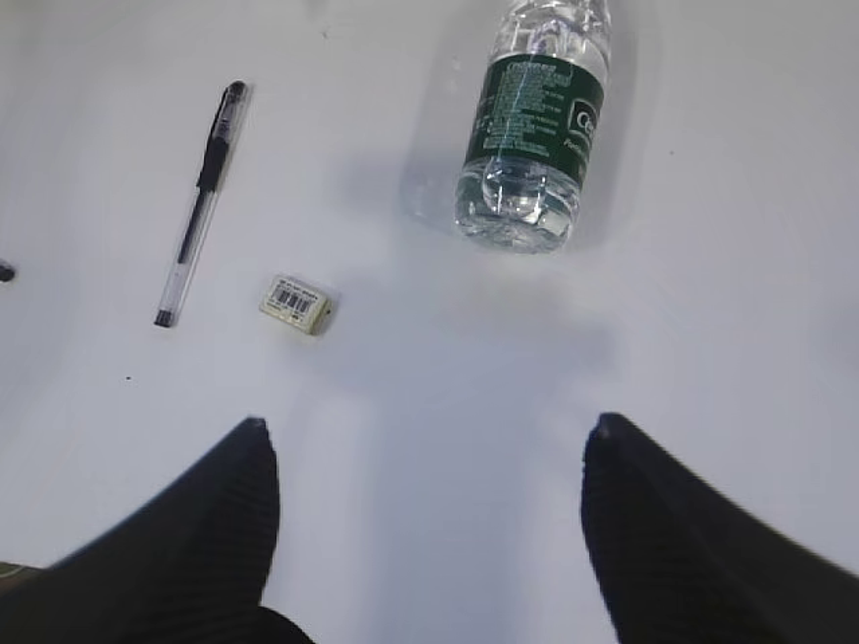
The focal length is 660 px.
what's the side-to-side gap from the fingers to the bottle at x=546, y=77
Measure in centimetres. right by 6.1 centimetres
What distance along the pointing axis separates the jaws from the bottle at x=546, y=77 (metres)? 0.223 metres
